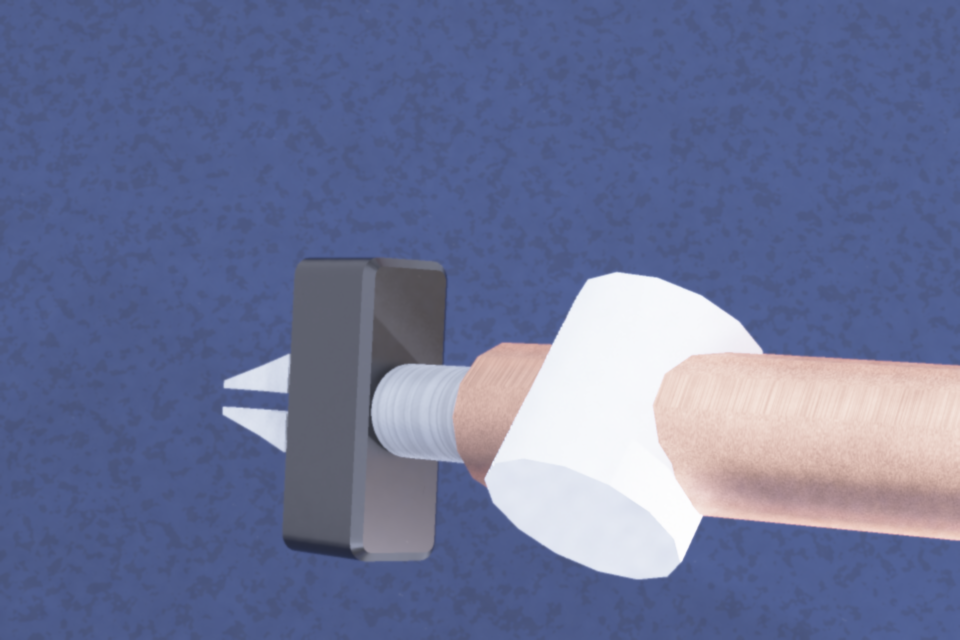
estimated 3D distance, point x=565, y=493 to point x=11, y=118: 1.70 m
far object point x=386, y=300 vs point x=445, y=257: point x=445, y=257
point x=11, y=118 z-depth: 2.60 m
real distance point x=260, y=277 to point x=888, y=275: 0.60 m
point x=260, y=277 z-depth: 2.52 m
point x=431, y=251 z distance from camera: 2.53 m
farther of point x=888, y=275 and point x=565, y=493: point x=888, y=275
